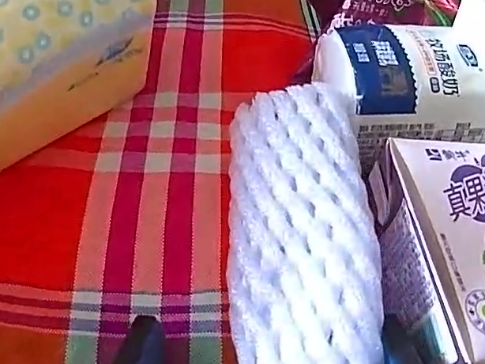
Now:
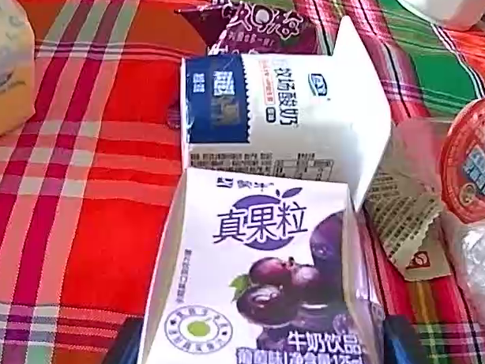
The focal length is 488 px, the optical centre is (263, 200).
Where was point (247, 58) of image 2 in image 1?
[391, 28]
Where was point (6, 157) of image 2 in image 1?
[122, 133]
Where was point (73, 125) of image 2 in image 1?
[191, 97]
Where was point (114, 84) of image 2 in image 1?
[223, 55]
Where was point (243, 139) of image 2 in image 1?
[411, 110]
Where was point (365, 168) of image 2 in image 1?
out of view
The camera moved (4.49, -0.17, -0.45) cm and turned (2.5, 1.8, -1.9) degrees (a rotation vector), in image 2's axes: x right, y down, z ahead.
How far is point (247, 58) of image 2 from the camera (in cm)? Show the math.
Same point in image 1: (391, 28)
Lens distortion: too large to triangulate
Depth ~ 15.6 cm
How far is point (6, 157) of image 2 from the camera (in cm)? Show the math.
Same point in image 1: (122, 133)
Lens distortion: too large to triangulate
Depth ~ 16.8 cm
